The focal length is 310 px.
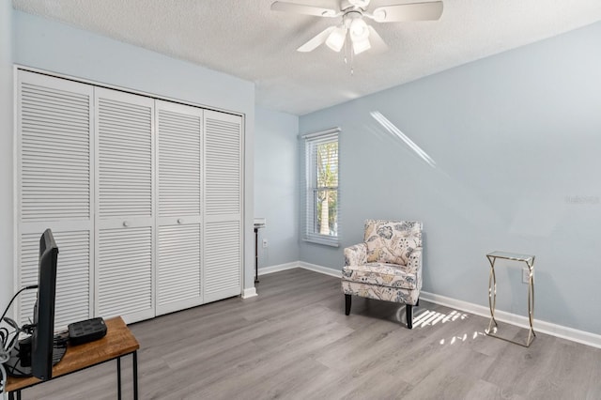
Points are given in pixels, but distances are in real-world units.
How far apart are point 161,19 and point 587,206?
3.69 meters

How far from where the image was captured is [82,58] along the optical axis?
99.4 inches

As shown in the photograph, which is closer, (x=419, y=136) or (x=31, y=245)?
(x=31, y=245)

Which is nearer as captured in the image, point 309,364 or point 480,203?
point 309,364

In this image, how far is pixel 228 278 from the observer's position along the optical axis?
3.50 m

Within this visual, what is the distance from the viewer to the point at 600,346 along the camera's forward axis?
2381 mm

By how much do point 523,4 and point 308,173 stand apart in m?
3.32

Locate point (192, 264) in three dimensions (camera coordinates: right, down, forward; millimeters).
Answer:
(-1132, 677, 3213)

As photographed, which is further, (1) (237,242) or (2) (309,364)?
(1) (237,242)

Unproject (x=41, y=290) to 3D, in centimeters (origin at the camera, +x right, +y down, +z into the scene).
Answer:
(-78, 27, 92)

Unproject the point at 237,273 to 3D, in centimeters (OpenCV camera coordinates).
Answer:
(-74, 86, 357)

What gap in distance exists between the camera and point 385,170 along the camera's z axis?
3887 millimetres

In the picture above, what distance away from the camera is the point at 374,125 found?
13.1 feet

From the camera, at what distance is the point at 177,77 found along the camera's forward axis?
304 centimetres

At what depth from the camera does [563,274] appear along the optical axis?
257cm

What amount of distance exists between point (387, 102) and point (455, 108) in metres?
0.87

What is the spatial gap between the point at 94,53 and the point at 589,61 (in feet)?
13.3

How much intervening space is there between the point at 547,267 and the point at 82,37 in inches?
173

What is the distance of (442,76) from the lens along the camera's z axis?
3320 mm

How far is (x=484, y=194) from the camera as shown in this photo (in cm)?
302

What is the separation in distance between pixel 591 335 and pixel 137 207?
3.98 meters

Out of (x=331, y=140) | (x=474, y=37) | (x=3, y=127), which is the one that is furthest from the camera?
(x=331, y=140)

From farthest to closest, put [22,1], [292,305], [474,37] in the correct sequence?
1. [292,305]
2. [474,37]
3. [22,1]
